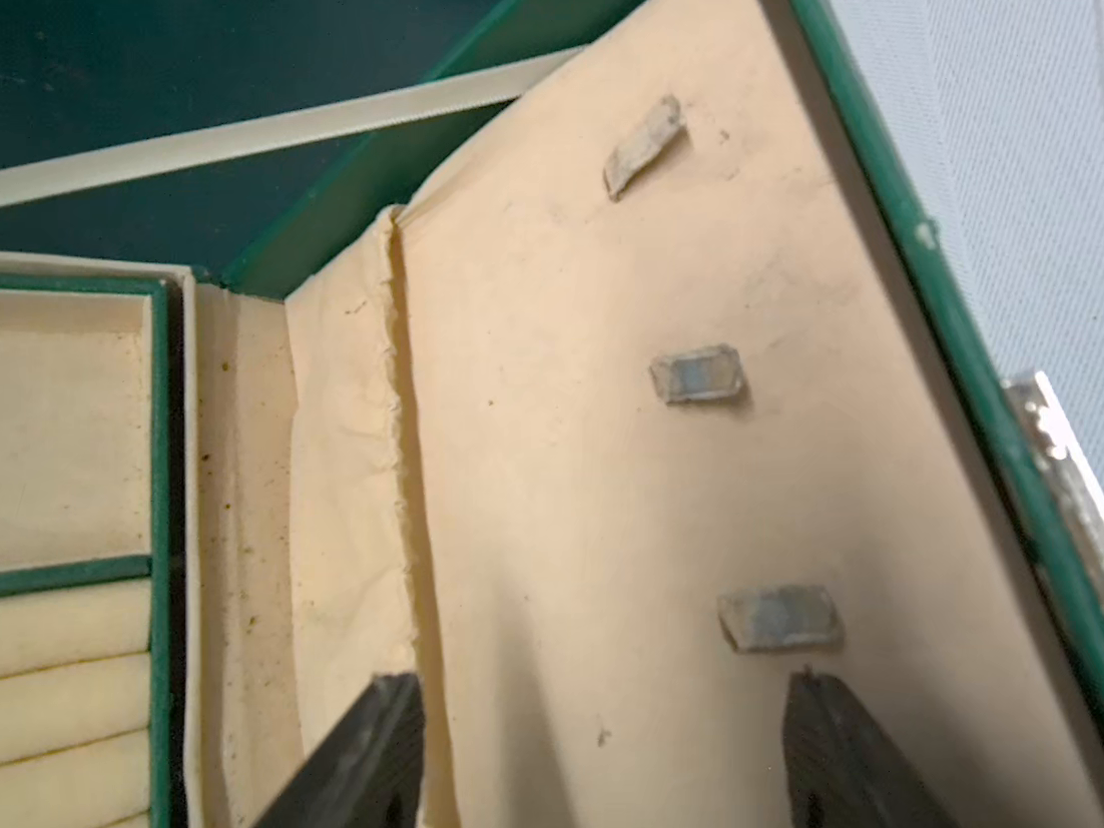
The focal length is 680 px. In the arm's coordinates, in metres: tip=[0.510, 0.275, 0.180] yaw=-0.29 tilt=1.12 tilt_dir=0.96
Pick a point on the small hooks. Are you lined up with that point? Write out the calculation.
Small hooks: pixel (697, 377)
Where the gripper would land if it went straight down: (427, 738)
Offset right in the picture ≈ 0.012 m
Offset up in the picture ≈ 0.048 m
Picture right, in the arm's axes = (cos(yaw), sin(yaw)) = (cos(-0.29), sin(-0.29)) = (0.958, -0.286)
Picture up, in the arm's axes = (-sin(yaw), cos(yaw)) = (0.286, 0.958)
Move = offset right * picture right + offset up * picture up = 0.012 * (0.958, -0.286) + 0.048 * (0.286, 0.958) = (0.025, 0.043) m
Goal = tip + move = (0.510, 0.275) + (0.025, 0.043) = (0.535, 0.318) m
Distance to move = sqrt(0.025^2 + 0.043^2) = 0.050 m
Lined up (within 0.02 m)? 0.050 >= 0.02, so no
